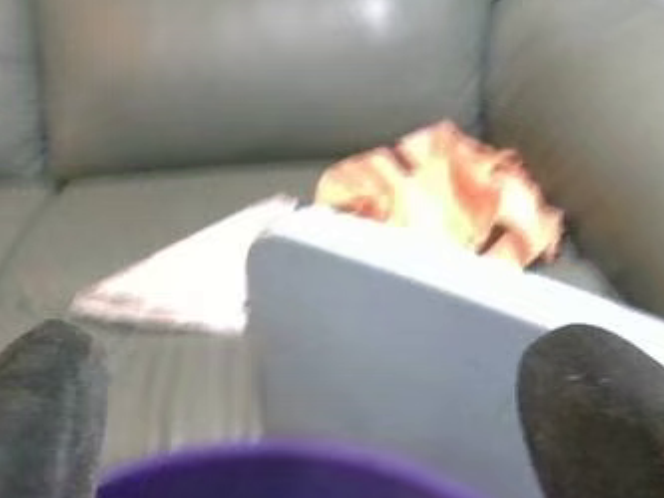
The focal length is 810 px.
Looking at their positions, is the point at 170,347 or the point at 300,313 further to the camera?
the point at 170,347

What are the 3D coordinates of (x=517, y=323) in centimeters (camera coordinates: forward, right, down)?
(35.6, 8.0, 3.3)

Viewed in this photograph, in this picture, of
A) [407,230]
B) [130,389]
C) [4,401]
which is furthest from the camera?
[407,230]

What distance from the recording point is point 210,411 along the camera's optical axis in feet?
2.001

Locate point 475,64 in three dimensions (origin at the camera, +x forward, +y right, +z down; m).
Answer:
(0.985, 0.166, -0.215)

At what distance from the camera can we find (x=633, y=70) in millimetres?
829

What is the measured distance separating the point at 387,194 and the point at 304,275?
0.411 meters

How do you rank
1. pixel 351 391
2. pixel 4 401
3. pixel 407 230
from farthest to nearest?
pixel 407 230, pixel 351 391, pixel 4 401

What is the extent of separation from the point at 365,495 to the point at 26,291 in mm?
521

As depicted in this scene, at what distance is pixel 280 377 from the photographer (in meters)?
0.475

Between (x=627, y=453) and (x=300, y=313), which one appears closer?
(x=627, y=453)

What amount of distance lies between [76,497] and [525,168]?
84.9cm

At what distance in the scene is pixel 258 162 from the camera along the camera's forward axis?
0.961 metres

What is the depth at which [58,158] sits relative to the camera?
3.166ft

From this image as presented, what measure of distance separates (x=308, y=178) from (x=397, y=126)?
0.418ft

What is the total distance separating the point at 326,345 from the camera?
438 mm

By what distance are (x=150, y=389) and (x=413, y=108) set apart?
494 mm

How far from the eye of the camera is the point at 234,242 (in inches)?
31.61

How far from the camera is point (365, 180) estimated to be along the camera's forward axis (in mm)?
840

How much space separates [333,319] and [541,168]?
0.499 meters

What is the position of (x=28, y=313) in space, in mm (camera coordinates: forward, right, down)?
(735, -285, 60)

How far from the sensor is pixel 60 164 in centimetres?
96.5

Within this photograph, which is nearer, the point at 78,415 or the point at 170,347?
the point at 78,415
